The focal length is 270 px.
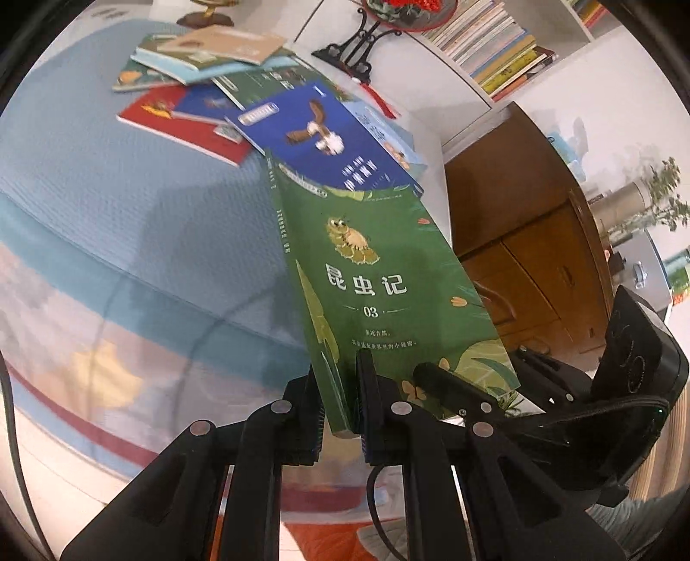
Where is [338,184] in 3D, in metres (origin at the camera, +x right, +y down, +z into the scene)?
(-0.004, -0.109, 0.266)

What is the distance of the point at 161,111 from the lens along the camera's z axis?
0.19 metres

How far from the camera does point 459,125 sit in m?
0.55

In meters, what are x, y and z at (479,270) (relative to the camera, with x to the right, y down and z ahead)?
(0.266, -0.035, 0.466)

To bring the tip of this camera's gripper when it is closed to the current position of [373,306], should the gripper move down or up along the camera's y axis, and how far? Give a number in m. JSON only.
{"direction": "up", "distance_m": 0.023}

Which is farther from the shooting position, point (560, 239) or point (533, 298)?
point (533, 298)

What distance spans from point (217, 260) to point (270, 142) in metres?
0.14

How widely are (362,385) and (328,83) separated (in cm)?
46.0

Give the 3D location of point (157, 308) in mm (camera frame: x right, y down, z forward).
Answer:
(-131, 15, 153)

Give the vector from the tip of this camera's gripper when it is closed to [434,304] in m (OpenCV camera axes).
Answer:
(0.063, -0.024, 0.042)

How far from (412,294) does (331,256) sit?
0.201 ft

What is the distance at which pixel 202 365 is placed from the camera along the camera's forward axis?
161 millimetres

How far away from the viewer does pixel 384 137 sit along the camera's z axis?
0.37 metres

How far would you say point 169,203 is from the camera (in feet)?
0.58

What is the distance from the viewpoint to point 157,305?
0.505 feet

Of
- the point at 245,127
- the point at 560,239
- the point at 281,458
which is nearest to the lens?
the point at 281,458

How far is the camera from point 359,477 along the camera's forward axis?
19.2 cm

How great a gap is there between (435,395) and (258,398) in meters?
0.12

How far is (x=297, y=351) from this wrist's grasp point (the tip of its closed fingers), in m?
0.08

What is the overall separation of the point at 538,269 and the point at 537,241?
0.08m

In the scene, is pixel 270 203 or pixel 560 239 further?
pixel 560 239

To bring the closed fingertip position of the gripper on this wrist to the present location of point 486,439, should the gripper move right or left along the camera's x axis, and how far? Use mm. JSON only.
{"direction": "right", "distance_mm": 40}

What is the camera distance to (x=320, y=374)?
0.09 m

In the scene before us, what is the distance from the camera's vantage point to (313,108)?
275 mm

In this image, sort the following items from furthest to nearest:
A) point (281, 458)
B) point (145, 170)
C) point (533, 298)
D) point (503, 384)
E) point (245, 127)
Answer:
1. point (533, 298)
2. point (245, 127)
3. point (145, 170)
4. point (503, 384)
5. point (281, 458)

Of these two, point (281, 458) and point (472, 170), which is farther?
point (472, 170)

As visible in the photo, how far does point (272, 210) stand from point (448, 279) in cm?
16.3
